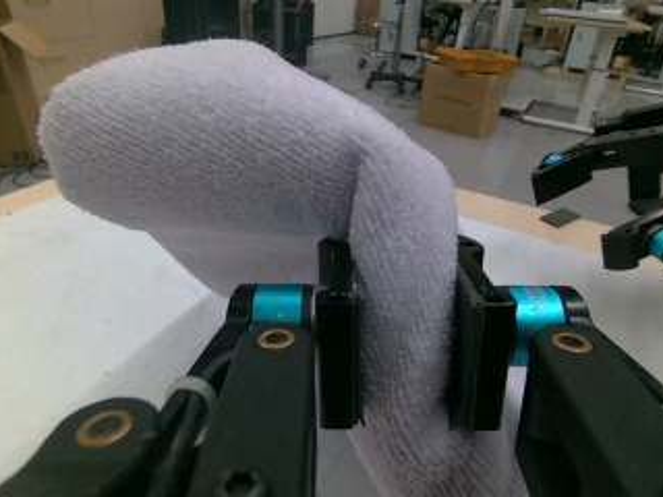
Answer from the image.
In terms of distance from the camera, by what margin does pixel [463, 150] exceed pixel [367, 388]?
Approximately 2.339 m

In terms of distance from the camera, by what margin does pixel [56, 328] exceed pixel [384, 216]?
Approximately 0.167 m

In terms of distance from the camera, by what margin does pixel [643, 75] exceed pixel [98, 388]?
Approximately 3.952 m

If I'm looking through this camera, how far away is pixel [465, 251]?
Approximately 0.096 m

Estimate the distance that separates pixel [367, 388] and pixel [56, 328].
Approximately 0.228 m

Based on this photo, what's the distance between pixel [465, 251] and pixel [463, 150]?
Approximately 2.485 m

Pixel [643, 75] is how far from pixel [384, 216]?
Approximately 5.340 m

